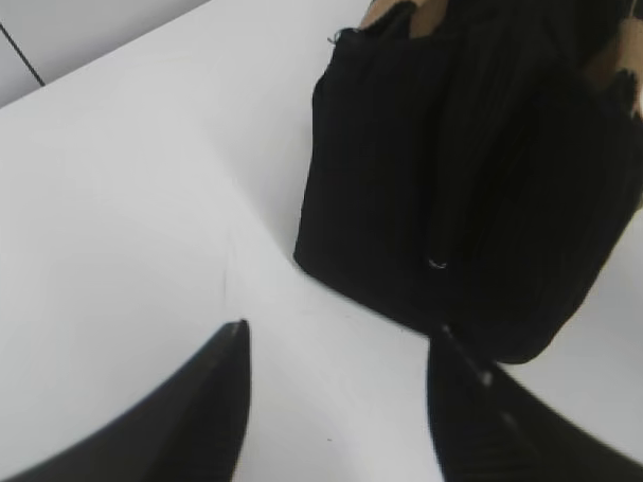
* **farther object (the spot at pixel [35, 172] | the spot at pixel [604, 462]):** the spot at pixel [35, 172]
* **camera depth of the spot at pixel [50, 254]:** 35.3 cm
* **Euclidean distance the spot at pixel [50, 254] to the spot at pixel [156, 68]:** 17.5 cm
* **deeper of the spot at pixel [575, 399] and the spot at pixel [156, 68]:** the spot at pixel [156, 68]
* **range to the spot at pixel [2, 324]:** 33.1 cm
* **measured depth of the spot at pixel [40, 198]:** 37.4 cm
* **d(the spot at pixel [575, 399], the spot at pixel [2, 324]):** 34.3 cm
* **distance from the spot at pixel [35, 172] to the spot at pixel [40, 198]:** 2.5 cm
